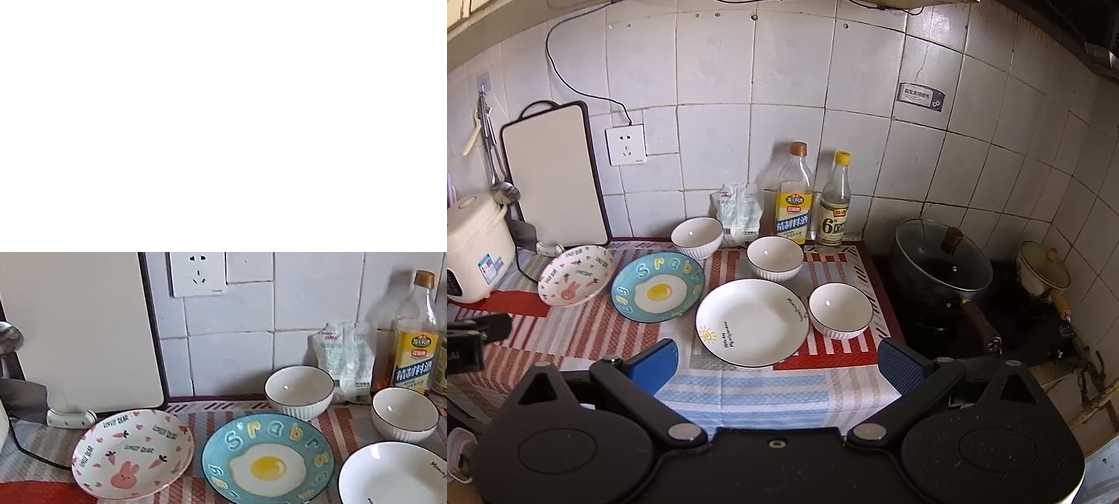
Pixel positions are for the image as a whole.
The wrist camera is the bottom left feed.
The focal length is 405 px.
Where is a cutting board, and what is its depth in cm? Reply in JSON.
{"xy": [77, 313], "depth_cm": 61.3}
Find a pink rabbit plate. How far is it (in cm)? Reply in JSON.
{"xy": [133, 462], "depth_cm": 63.7}
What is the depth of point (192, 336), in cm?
69.0
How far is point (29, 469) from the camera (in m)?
0.64
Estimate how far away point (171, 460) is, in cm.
63.3
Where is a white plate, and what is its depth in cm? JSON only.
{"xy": [403, 494], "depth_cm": 57.1}
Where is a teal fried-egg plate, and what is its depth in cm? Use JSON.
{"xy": [267, 462], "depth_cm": 62.9}
